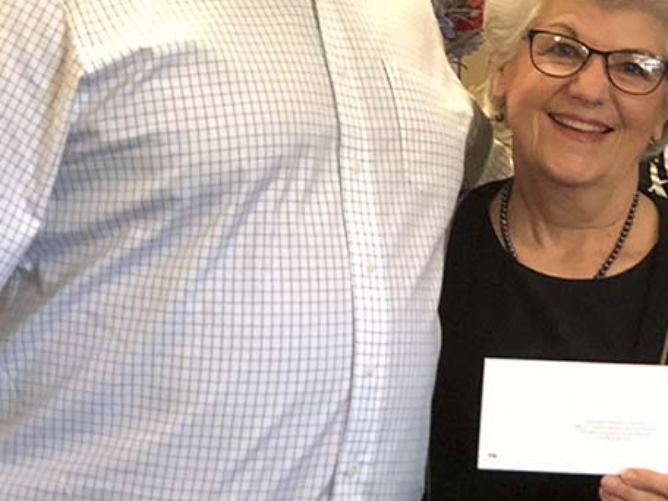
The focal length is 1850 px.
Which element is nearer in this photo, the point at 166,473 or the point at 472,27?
the point at 166,473

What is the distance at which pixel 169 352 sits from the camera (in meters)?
1.72

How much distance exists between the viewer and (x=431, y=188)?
1.92 meters

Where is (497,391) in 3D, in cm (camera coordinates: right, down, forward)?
(16, 14, 181)

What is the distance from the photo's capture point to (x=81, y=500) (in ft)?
5.69

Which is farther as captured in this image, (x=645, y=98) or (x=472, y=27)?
(x=472, y=27)

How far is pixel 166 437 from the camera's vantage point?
173 centimetres

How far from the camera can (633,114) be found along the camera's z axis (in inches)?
76.6

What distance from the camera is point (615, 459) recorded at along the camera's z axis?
180 centimetres

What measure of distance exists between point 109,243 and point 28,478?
0.75 feet

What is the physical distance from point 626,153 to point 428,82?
0.75ft

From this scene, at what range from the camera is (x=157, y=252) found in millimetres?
1718

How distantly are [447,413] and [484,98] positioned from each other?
15.0 inches

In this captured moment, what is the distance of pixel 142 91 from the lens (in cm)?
170

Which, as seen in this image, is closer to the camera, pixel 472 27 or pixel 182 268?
pixel 182 268

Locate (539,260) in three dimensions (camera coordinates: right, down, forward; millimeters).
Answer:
(222, 11, 1988)

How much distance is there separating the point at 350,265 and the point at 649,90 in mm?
407

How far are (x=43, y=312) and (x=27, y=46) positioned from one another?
248mm

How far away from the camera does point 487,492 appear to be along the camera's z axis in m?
1.95

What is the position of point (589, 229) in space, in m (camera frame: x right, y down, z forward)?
(0.28, -0.02, 2.00)

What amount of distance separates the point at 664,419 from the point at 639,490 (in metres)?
0.07
